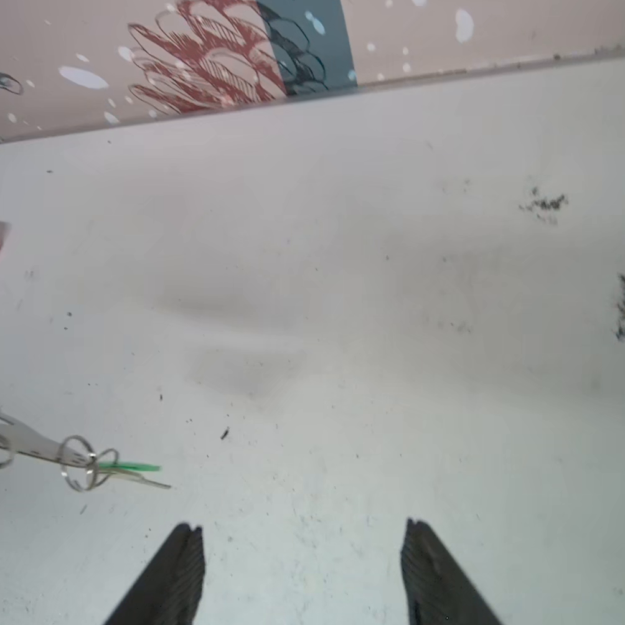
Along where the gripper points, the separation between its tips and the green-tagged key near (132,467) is 19.2 centimetres.
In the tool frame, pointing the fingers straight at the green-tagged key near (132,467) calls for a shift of 14.1 centimetres left and 18.1 centimetres down.
